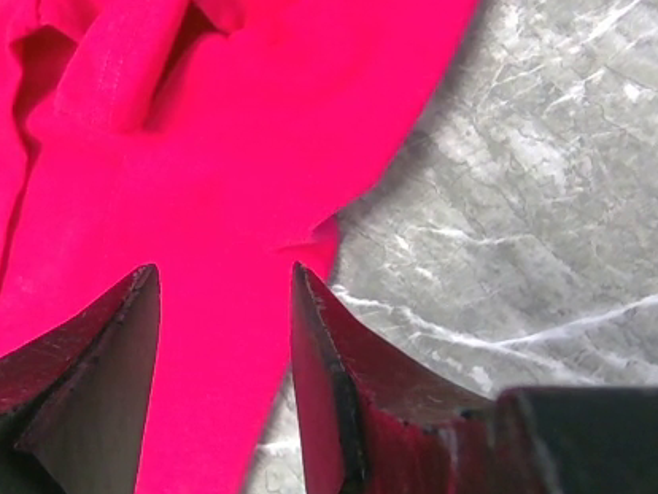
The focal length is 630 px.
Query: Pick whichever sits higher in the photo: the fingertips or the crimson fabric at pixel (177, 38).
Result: In the photo, the crimson fabric at pixel (177, 38) appears higher than the fingertips.
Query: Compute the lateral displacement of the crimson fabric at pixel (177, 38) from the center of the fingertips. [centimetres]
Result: Maybe 1.8 centimetres left.
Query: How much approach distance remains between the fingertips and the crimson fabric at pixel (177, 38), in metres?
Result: 0.097 metres along the approach axis.
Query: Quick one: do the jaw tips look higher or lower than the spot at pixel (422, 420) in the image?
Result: The jaw tips are higher in the image.
